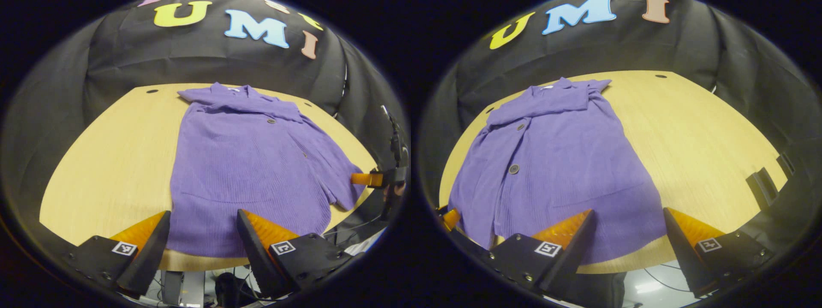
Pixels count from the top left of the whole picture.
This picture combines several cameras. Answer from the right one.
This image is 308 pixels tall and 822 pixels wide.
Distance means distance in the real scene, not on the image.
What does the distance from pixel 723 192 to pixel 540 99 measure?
465 mm

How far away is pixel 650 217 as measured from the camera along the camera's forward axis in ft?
0.426

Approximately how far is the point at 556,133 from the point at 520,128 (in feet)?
0.325

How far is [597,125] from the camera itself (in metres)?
0.237

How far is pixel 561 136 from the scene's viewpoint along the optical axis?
221 mm

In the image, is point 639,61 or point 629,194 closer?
point 629,194

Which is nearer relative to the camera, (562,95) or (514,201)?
(514,201)

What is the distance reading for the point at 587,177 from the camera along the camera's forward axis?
0.164m

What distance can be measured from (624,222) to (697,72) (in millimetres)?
843

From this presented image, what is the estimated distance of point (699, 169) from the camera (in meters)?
0.170

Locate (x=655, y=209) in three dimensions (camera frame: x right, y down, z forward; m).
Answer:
(0.042, 0.070, 0.136)

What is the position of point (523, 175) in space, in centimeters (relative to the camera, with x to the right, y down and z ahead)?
(-13.5, 3.3, 16.4)

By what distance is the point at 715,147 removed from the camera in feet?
0.649

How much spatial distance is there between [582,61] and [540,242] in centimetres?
73.8

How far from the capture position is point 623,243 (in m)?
0.112

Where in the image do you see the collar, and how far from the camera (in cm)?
(543, 100), 30.4 cm

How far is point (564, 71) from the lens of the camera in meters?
0.534

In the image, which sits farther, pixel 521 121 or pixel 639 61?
pixel 639 61
